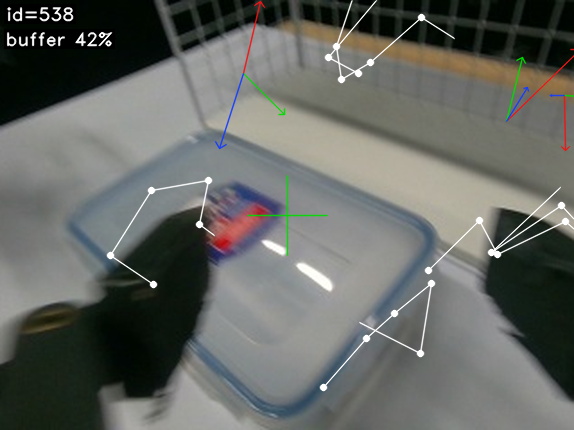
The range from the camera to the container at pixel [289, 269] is 0.186 metres.
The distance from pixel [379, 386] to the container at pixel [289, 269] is 0.083 metres.
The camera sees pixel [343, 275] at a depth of 0.179 metres.
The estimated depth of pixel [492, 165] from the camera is 0.296 metres.
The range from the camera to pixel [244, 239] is 0.200 metres.
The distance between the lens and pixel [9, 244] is 0.333 metres.
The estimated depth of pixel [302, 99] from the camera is 0.419 metres.
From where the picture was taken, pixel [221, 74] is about 0.524 metres away.
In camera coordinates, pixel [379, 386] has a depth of 0.204 metres.
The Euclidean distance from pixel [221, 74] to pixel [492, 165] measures 0.368 metres.
